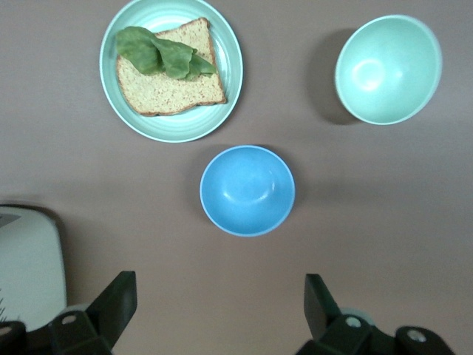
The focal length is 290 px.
Question: Tell me whether the blue bowl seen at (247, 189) is above or below the gripper axis in the wrist view, and how far. Answer in inches. A rough figure will do. Digits only. Use signs: + is down.
Answer: -1

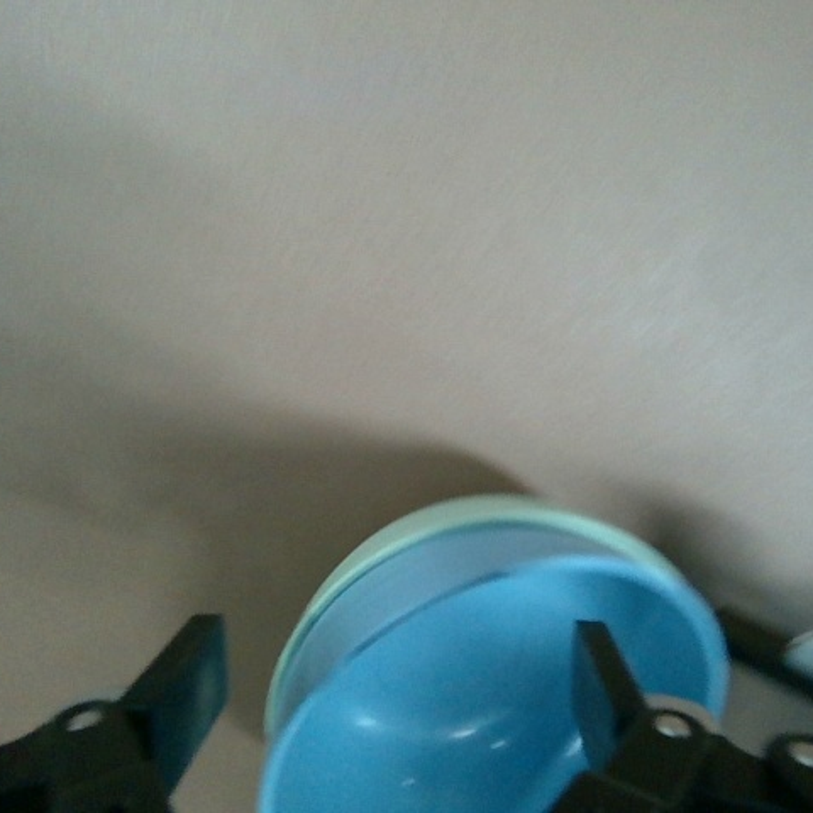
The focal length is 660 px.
Question: Tell me whether the blue bowl seen at (486, 713) is above or below the gripper axis in the wrist view, and how far. Answer in inches. A rough figure will do. Digits only. Positive means down.
Answer: +2

